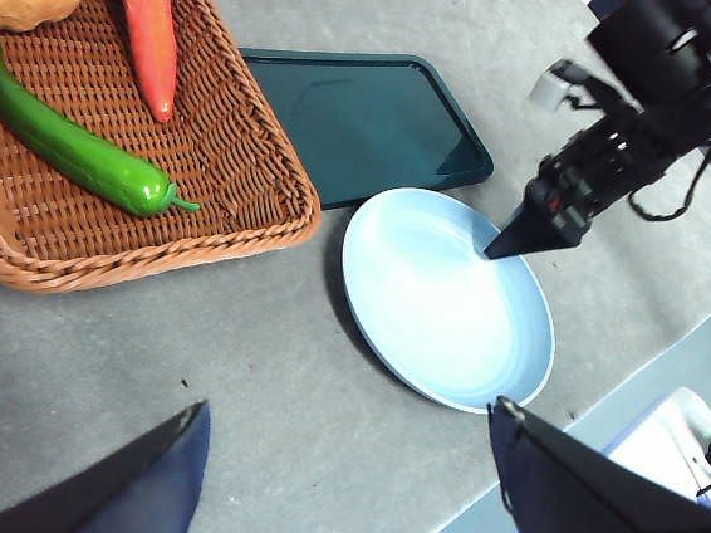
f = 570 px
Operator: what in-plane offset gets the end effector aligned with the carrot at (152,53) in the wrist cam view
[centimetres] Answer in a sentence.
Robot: The alignment correction needed for the carrot at (152,53) in the gripper frame is 13.7 centimetres left and 9.4 centimetres up.
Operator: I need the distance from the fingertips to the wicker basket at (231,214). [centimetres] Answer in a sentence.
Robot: From the end effector fingertips to the wicker basket at (231,214) it is 28.4 centimetres.
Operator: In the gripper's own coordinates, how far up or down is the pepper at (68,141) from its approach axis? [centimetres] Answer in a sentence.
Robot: To line the gripper up with the pepper at (68,141) in its own frame, it must move 4.3 centimetres up.
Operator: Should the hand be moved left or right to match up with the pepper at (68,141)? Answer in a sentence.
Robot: From the hand's current position, the pepper at (68,141) is to the left.
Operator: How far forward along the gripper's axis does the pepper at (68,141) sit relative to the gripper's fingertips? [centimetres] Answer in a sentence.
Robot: Only counting the approach direction, the pepper at (68,141) is forward of the fingertip plane by 22.5 centimetres.
